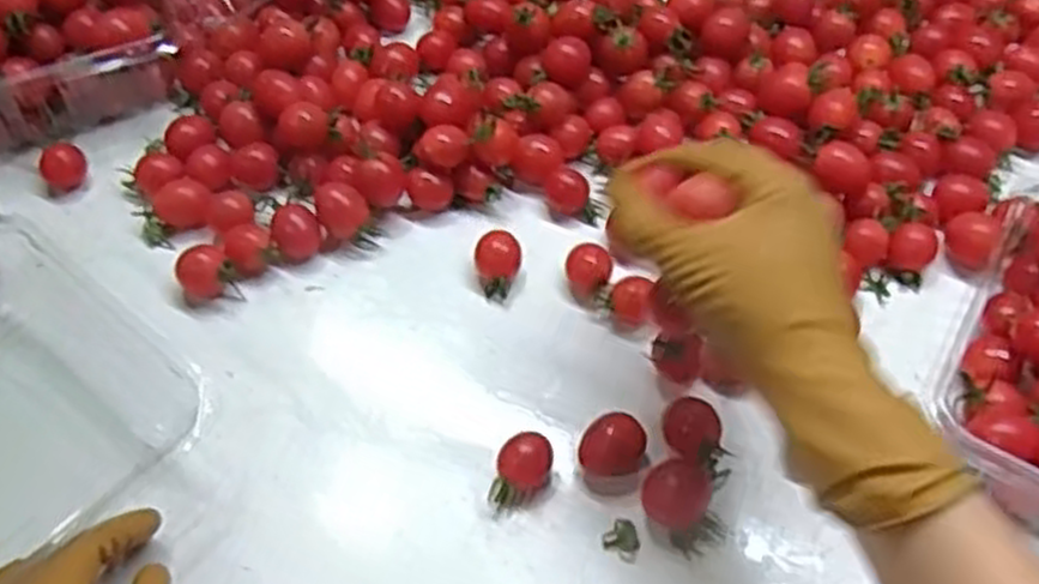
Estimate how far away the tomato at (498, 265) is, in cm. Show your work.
Edge pixels: (499, 229), (499, 301)
Physical size: about 3.8 cm
Size in the image = 301 - 229 = 72 px
Focal length: about 920 px
Depth = focal length * physical size / size in the image = 920 * 3.8 / 72 = 48.6 cm
